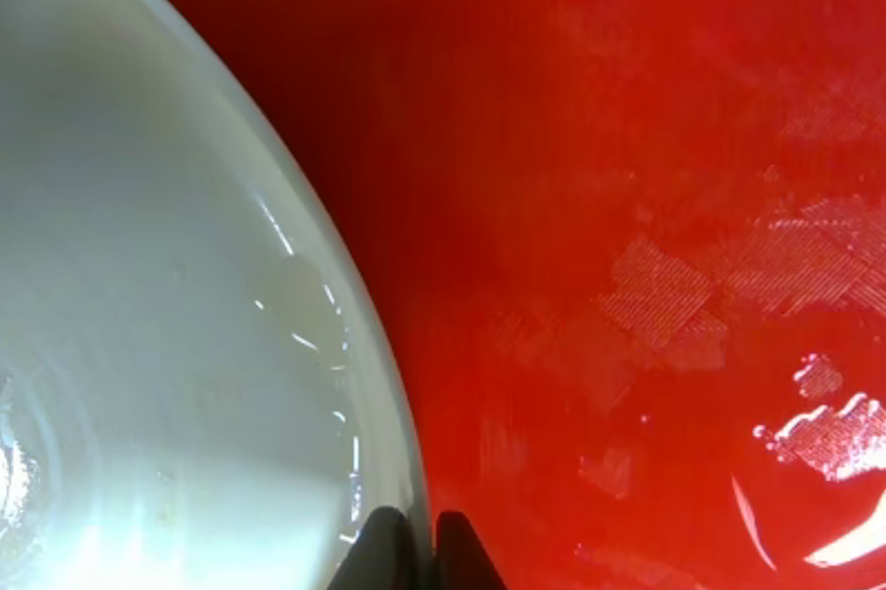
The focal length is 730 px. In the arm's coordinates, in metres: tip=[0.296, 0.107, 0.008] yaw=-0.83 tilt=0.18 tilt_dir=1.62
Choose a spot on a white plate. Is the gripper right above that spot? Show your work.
White plate: at (34, 194)
Where the gripper would land: (428, 485)
Offset right in the image ~ -0.054 m
Offset up in the image ~ 0.043 m
Image right, in the arm's axes = (cos(yaw), sin(yaw)) = (cos(-0.83), sin(-0.83)) = (0.675, -0.738)
Image up, in the arm's axes = (-sin(yaw), cos(yaw)) = (0.738, 0.675)
Move = offset right * image right + offset up * image up = -0.054 * (0.675, -0.738) + 0.043 * (0.738, 0.675) = (-0.005, 0.069) m
Target = tip + move = (0.296, 0.107) + (-0.005, 0.069) = (0.291, 0.176) m
Distance to move = sqrt((-0.005)**2 + 0.069**2) = 0.069 m
Lined up (within 0.02 m)? 0.069 >= 0.02, so no
